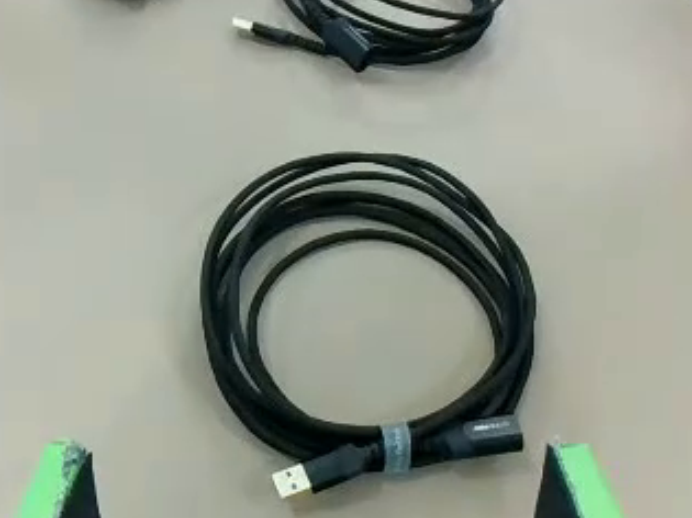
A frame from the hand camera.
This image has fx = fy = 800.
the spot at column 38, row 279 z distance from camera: 13.7 in
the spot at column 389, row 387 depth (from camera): 13.4 in
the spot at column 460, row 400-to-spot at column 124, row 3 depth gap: 5.5 in
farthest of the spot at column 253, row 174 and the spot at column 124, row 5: the spot at column 124, row 5
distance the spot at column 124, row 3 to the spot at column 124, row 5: 0.1 in
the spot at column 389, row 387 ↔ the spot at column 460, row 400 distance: 1.3 in
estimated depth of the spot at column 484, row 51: 18.6 in
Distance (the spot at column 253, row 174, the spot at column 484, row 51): 6.8 in
